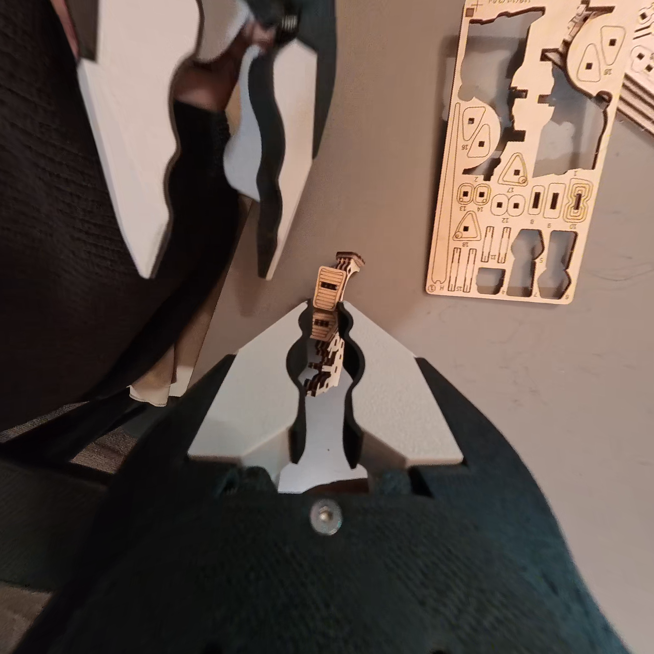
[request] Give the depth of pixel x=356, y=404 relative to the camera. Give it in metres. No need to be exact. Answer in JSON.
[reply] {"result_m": 0.08}
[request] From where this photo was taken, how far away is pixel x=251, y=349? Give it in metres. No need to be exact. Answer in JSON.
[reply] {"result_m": 0.10}
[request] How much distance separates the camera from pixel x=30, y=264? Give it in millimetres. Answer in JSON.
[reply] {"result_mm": 149}
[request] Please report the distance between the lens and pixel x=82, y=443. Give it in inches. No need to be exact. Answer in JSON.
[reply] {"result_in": 11}
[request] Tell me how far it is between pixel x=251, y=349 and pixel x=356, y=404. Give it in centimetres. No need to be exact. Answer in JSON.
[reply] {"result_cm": 4}
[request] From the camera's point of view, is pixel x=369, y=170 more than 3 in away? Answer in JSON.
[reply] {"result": true}
